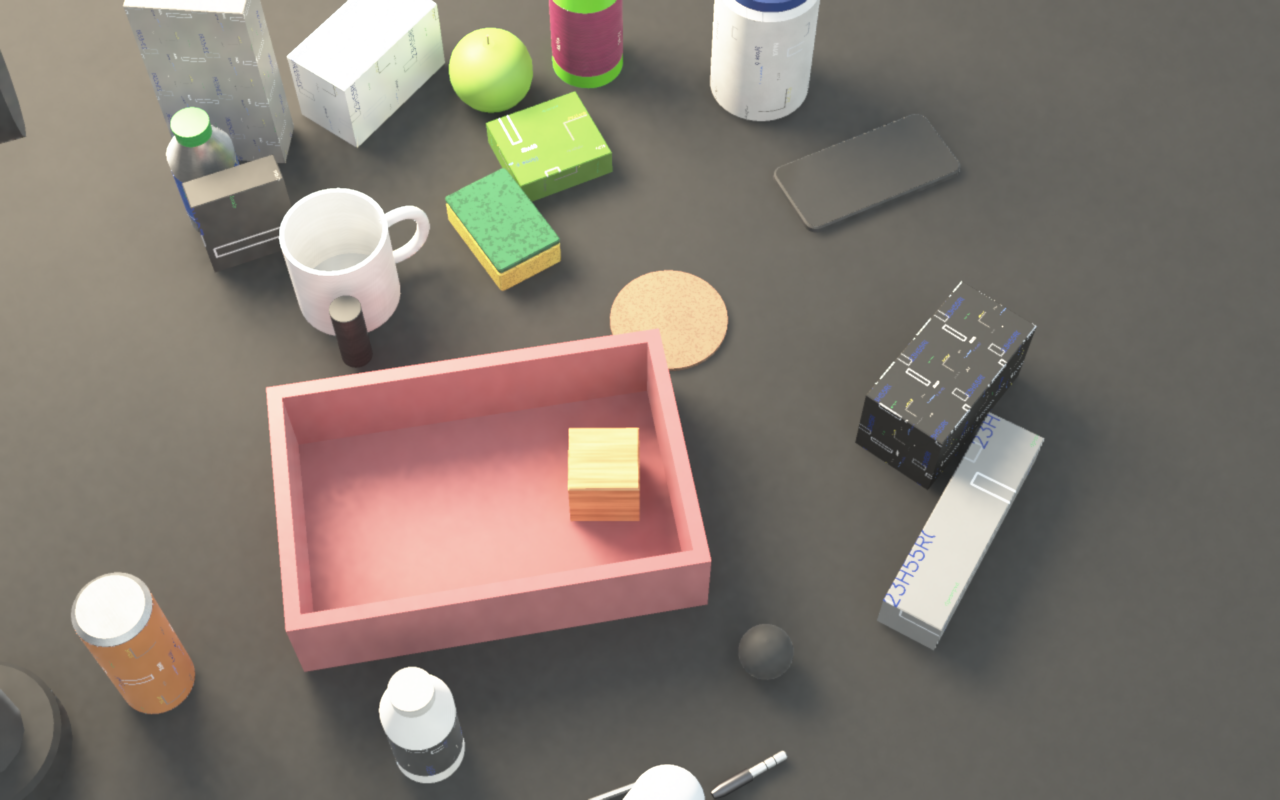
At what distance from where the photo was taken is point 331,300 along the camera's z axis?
1333 millimetres

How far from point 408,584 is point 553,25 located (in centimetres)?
51.8

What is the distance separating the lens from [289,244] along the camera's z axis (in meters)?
1.345

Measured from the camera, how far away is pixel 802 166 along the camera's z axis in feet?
4.785

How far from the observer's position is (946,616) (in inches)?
47.69

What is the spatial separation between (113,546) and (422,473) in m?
0.239

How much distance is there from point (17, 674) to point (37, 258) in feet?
1.287

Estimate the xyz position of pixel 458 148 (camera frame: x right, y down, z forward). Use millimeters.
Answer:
(-159, -221, 1478)

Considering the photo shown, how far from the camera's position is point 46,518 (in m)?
1.292

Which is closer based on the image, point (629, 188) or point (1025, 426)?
point (1025, 426)

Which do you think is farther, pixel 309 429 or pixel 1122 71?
pixel 1122 71

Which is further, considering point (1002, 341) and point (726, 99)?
point (726, 99)

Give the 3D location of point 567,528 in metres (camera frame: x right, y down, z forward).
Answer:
(-0.055, 0.098, 1.286)

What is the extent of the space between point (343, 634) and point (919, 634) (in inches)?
16.35

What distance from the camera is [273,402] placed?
4.129ft

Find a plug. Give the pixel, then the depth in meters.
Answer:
[745,776], 1.180 meters

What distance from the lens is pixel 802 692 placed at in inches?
48.10

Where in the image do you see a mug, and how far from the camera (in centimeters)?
[343,244], 140.4 centimeters

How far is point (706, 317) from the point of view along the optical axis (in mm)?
1383
